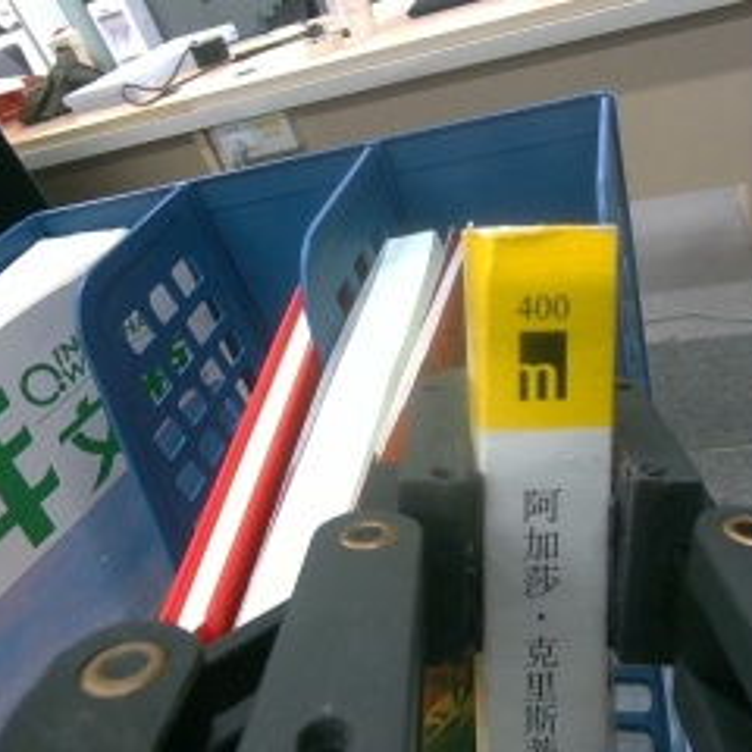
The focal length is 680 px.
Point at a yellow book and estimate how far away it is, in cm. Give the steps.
Location: (546, 455)
Opposite edges: (484, 488), (609, 488)
Size in pixels = 609 - 484 = 125 px
True size ≈ 1.5 cm
Distance = focal length * true size / size in pixels = 680 * 1.5 / 125 = 8.2 cm
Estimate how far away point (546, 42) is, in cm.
125.9
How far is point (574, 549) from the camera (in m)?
0.081
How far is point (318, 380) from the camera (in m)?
0.191
